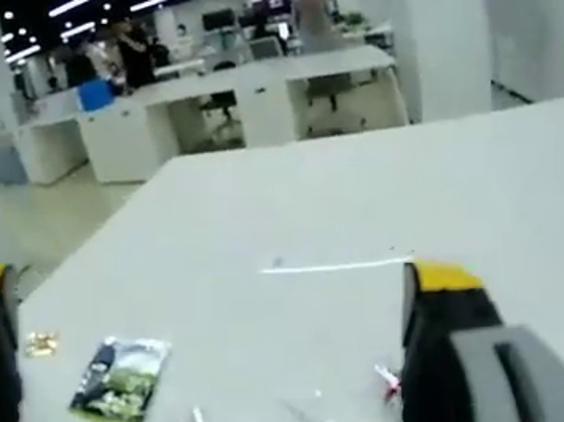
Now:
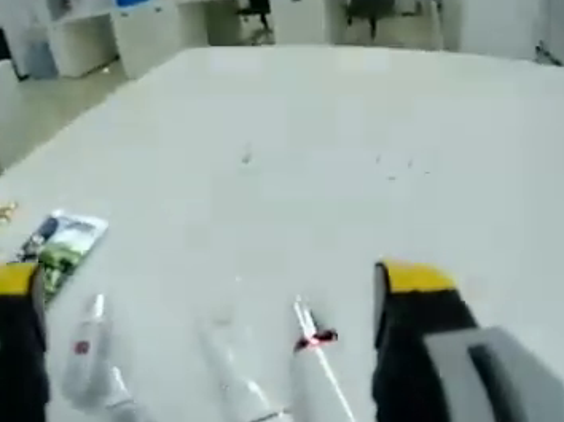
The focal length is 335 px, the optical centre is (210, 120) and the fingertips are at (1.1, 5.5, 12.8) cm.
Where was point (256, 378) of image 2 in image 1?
out of view
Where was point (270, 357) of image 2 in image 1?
[366, 412]
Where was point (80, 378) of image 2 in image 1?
out of view
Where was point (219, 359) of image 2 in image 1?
out of view
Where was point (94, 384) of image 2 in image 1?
out of view
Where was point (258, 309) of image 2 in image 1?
[340, 382]
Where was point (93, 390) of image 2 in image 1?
out of view
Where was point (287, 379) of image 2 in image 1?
out of view
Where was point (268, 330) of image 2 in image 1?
[355, 395]
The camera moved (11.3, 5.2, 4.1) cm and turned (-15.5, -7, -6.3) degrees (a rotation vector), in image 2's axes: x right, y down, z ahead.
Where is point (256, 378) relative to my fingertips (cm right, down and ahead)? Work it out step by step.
Match in image 1: out of view, so can't triangulate
Depth ~ 23.5 cm
Right of the camera ~ 4.1 cm
Down from the camera ~ 23.4 cm
Offset = (right, down, depth) - fingertips = (4.1, 23.4, 23.5) - (1.1, 5.5, 12.8) = (3.0, 17.9, 10.7) cm
If I closed now, would that point be between the fingertips? no
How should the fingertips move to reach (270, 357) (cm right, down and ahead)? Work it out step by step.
Match in image 1: (366, 412)
Lens distortion: too large to triangulate
Depth ~ 25.3 cm
Right of the camera ~ 5.5 cm
Down from the camera ~ 22.3 cm
Offset = (right, down, depth) - fingertips = (5.5, 22.3, 25.3) - (1.1, 5.5, 12.8) = (4.4, 16.8, 12.5) cm
If I closed now, would that point be between the fingertips? no
